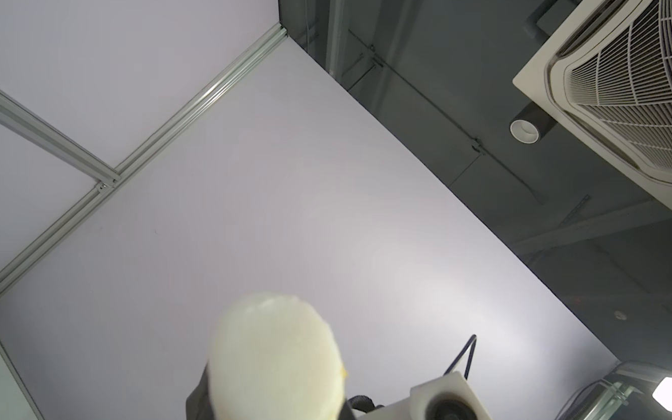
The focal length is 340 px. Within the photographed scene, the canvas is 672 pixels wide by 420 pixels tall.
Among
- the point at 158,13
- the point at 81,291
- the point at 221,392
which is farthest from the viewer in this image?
the point at 81,291

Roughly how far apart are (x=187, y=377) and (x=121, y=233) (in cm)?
35.2

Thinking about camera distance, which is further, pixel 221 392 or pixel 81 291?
pixel 81 291

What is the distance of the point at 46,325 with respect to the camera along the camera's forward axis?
67.8cm

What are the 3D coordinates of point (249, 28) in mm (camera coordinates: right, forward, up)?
(-215, 813, 414)

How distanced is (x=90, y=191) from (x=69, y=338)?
322mm

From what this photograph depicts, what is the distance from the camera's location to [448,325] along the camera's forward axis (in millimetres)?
766

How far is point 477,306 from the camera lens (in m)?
0.781

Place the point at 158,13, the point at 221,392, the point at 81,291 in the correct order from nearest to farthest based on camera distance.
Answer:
the point at 221,392, the point at 158,13, the point at 81,291

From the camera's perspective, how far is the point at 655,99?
159.9cm

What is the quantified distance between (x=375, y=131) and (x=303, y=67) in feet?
0.807

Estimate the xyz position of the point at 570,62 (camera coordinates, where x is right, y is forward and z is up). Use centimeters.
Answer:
(103.7, 175.2, 62.2)

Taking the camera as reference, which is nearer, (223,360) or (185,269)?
(223,360)

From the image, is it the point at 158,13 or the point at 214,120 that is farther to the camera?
the point at 214,120

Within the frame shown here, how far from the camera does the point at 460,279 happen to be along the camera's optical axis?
2.597 ft

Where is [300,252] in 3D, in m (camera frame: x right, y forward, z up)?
(-0.085, 0.772, -0.092)

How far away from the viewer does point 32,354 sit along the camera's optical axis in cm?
66.0

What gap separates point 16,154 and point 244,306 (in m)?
0.728

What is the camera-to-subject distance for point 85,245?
72.8 centimetres

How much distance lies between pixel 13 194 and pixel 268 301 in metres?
0.800

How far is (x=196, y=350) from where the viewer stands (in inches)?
27.55

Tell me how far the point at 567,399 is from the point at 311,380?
89.0 cm

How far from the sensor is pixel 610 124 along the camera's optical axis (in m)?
1.805
